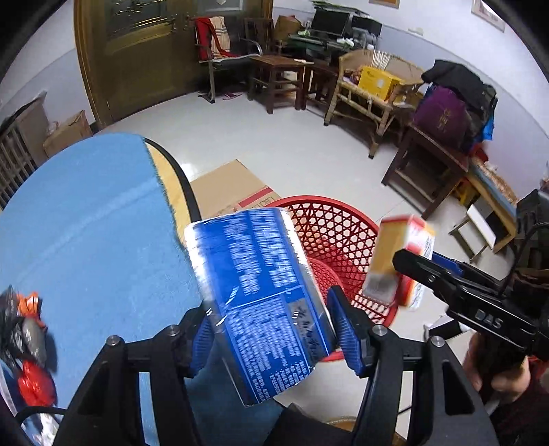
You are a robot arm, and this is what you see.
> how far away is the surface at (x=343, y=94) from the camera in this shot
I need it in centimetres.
Roughly 134.1 cm from the viewpoint.
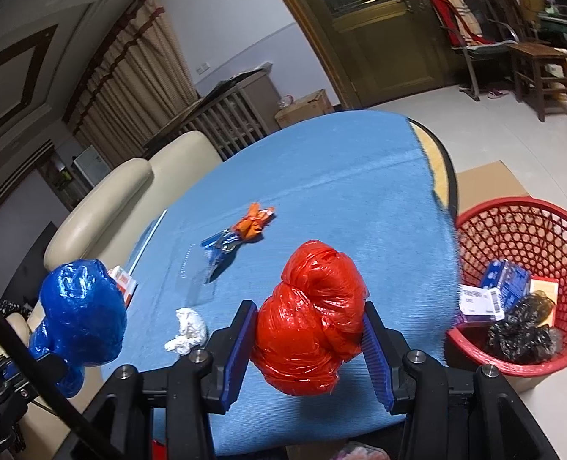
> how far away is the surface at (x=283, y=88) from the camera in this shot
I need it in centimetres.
Roughly 247.7 cm from the viewpoint.
